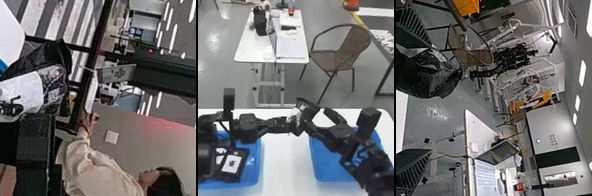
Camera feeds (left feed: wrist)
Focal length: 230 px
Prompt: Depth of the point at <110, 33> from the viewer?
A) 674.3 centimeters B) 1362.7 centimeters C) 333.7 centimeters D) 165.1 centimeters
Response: D) 165.1 centimeters

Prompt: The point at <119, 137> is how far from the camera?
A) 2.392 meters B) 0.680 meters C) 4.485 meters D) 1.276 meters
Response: A) 2.392 meters

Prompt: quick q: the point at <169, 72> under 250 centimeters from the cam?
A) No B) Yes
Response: B) Yes

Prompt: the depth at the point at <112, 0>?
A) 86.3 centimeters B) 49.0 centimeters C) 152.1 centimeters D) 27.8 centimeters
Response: C) 152.1 centimeters

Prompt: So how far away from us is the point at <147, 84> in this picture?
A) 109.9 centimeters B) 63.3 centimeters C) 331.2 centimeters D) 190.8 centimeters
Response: D) 190.8 centimeters

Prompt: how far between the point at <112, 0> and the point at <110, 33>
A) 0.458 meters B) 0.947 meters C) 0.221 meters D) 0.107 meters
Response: C) 0.221 meters

